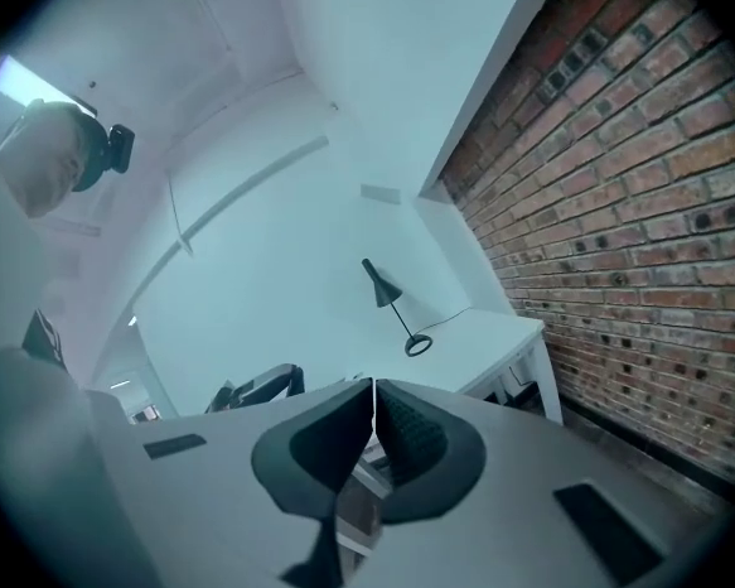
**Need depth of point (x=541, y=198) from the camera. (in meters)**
The camera is 0.397 meters from point (x=541, y=198).

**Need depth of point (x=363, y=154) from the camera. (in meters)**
The camera is 0.854 meters from point (x=363, y=154).

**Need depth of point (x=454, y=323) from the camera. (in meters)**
The camera is 0.828 meters from point (x=454, y=323).

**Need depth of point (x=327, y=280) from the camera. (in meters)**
The camera is 1.016 meters from point (x=327, y=280).

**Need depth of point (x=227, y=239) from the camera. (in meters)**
The camera is 1.033 meters from point (x=227, y=239).

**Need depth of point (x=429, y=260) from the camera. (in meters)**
The camera is 0.999 meters from point (x=429, y=260).

